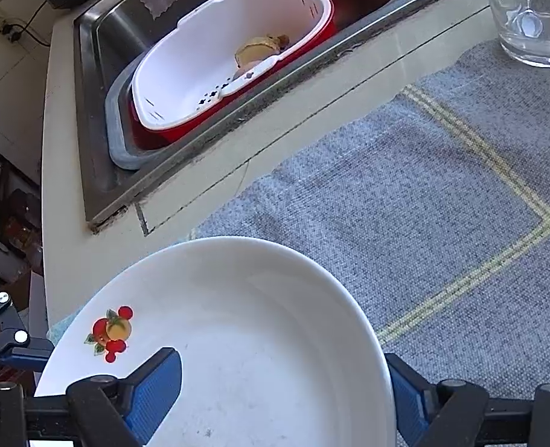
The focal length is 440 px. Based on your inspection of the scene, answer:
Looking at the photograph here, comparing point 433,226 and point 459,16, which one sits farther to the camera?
point 459,16

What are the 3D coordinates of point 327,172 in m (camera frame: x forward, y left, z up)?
(0.240, -0.028, 0.028)

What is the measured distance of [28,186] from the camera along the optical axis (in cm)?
176.2

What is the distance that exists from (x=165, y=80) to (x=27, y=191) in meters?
1.60

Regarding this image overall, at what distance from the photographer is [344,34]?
0.31 metres

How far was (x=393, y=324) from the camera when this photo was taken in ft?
0.60

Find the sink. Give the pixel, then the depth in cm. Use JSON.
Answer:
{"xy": [111, 22], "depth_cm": 72.4}

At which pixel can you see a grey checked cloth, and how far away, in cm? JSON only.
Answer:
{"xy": [504, 179], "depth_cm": 19.6}

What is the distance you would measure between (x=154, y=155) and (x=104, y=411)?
298 mm

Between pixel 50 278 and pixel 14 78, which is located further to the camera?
pixel 14 78

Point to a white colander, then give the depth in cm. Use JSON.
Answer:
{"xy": [227, 52], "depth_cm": 49.4}

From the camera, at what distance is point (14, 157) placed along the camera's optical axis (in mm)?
1693

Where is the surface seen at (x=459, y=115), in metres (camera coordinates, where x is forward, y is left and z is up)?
(0.222, -0.098, 0.059)

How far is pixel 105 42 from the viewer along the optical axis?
696 millimetres

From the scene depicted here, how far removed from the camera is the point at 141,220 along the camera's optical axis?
0.997ft

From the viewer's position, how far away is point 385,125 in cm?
24.4

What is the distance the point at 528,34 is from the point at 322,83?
14.2cm

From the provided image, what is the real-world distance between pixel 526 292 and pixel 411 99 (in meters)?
0.13

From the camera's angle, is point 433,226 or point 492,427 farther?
point 433,226

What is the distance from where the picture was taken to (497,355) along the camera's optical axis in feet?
0.50

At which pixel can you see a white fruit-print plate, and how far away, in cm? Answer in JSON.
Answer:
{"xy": [246, 360], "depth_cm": 16.8}
